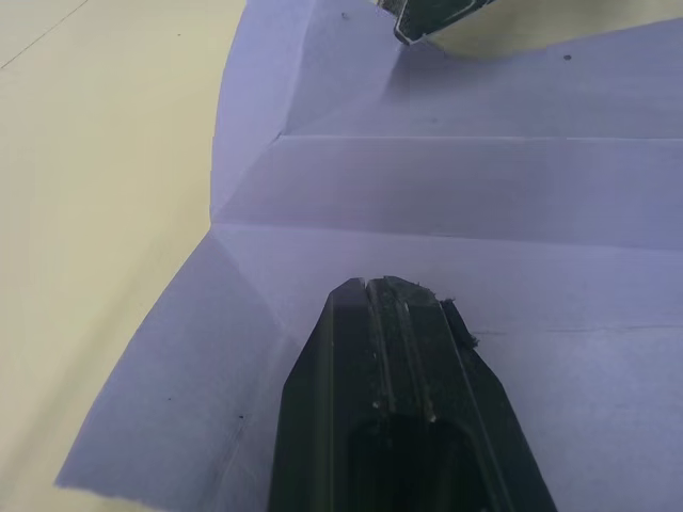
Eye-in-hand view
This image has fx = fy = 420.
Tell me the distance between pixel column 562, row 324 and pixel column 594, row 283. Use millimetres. 13
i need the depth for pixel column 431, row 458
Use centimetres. 5.5
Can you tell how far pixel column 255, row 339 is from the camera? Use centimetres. 9.5
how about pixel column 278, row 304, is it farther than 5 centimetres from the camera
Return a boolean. true
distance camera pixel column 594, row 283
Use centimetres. 9.4
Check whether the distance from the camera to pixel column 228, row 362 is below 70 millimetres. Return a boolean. false
